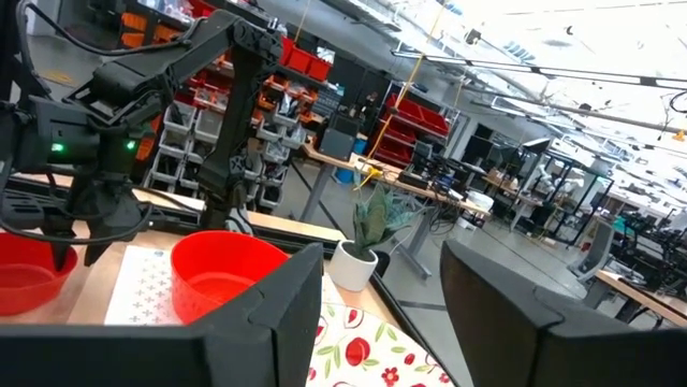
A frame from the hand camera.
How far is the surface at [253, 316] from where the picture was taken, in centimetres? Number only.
6.1

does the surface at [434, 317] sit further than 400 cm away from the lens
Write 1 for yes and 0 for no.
0

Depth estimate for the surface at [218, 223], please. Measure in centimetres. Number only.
70.6

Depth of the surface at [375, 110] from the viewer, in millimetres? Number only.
4851

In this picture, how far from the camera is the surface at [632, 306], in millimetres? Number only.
2408

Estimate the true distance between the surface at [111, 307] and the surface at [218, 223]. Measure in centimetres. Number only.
45.0

